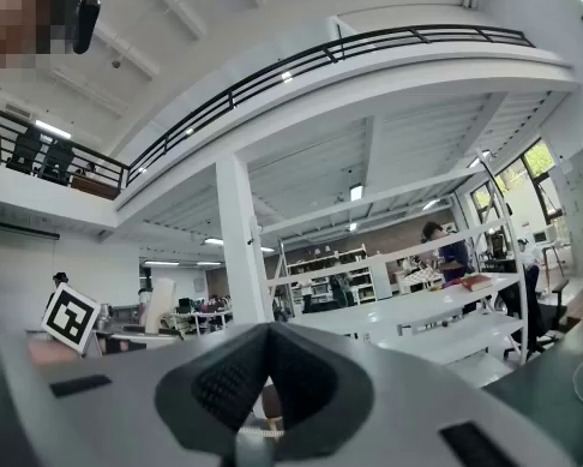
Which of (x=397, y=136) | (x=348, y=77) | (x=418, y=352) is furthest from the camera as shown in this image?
(x=397, y=136)

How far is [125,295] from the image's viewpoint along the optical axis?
294.6 cm

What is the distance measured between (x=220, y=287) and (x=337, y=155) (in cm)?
448.3

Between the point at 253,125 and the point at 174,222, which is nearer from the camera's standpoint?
the point at 253,125

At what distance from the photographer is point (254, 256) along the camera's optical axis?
4.730ft

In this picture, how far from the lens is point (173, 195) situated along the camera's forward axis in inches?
76.04

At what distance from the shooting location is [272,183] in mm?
2722

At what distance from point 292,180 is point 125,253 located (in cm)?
413.2

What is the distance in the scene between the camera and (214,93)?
2.348 meters

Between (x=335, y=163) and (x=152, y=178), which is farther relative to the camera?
(x=335, y=163)

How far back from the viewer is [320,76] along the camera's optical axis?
1.302m

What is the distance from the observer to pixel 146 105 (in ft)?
8.418

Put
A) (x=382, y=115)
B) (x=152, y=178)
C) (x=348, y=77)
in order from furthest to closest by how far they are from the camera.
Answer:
(x=152, y=178) > (x=382, y=115) > (x=348, y=77)

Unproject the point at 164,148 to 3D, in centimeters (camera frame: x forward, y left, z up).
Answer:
(235.5, 203.1, 141.7)

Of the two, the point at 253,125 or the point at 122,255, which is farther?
the point at 122,255

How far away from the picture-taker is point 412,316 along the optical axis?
3.451ft

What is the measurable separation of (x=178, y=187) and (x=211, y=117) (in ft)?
3.807

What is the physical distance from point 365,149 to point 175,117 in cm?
334.0

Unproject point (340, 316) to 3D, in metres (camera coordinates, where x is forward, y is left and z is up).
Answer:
(1.483, -0.431, -0.712)

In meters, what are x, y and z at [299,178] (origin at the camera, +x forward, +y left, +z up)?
(2.766, -0.131, 0.861)

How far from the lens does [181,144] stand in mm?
1724

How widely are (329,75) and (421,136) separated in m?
1.849

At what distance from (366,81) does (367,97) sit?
8.76 inches
